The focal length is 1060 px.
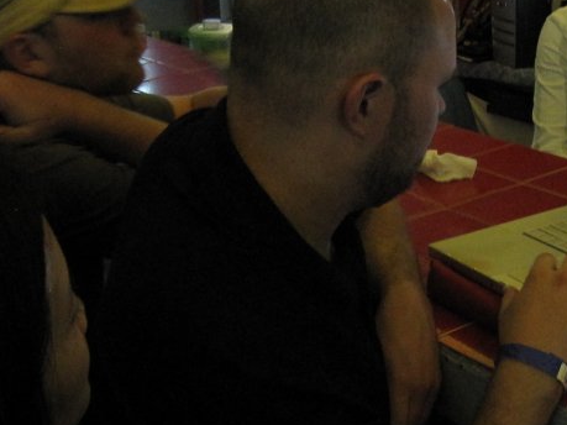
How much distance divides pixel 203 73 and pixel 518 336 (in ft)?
6.40

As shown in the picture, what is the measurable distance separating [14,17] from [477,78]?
2.42 meters

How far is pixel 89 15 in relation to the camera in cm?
192

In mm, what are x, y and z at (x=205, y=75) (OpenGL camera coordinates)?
(-216, 382, -3037)

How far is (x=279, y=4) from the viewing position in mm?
1246

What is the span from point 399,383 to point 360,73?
0.40 metres

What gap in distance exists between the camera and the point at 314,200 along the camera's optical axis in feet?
4.13

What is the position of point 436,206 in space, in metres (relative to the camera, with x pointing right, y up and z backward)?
(0.28, 0.01, -1.92)

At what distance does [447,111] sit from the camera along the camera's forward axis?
2.92 m

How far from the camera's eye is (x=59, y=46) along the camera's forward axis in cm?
193

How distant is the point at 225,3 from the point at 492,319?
4.68 m

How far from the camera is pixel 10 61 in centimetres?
194

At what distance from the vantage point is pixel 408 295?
1.45m

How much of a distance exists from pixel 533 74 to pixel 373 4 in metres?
2.70

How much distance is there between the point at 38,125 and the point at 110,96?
0.98ft

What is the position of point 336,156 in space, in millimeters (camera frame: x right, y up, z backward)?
(62, 65, -1237)

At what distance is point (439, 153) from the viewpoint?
214 centimetres

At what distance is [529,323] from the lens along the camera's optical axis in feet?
4.21
